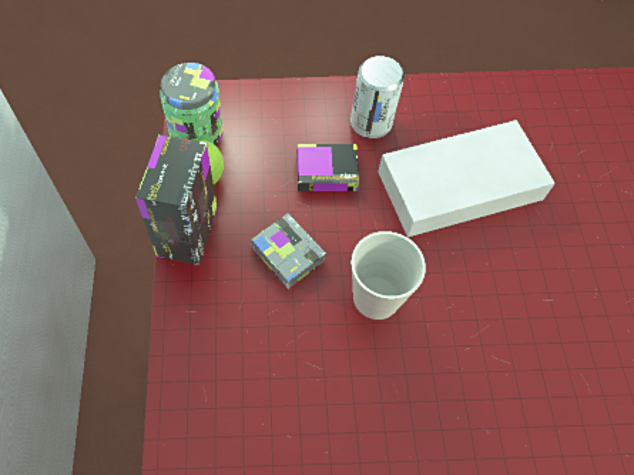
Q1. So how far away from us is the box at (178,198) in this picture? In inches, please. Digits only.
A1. 30.2

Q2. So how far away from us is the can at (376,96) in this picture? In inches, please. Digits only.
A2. 36.7

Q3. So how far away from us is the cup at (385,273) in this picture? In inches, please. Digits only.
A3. 35.5

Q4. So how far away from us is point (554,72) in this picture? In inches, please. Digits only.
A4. 43.7

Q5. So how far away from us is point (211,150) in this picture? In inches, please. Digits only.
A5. 36.4

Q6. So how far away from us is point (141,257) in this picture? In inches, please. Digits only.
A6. 65.8

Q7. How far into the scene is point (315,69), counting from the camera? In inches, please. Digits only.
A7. 78.5

